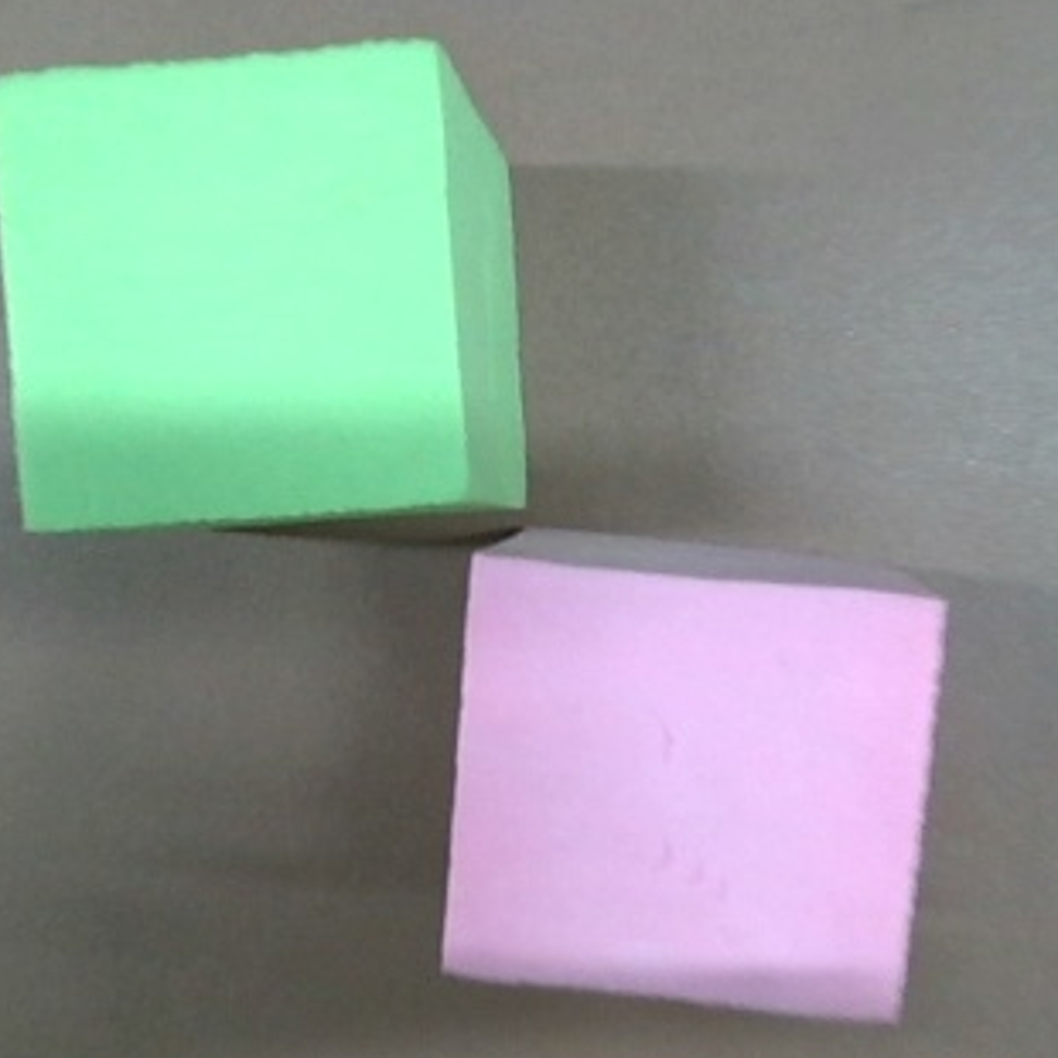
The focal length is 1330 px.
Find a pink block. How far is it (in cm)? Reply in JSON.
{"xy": [691, 786], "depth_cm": 17.6}
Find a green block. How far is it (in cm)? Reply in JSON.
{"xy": [250, 247], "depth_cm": 17.2}
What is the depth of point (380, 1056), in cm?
24.4
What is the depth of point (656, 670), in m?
0.17
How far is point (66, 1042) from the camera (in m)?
0.25
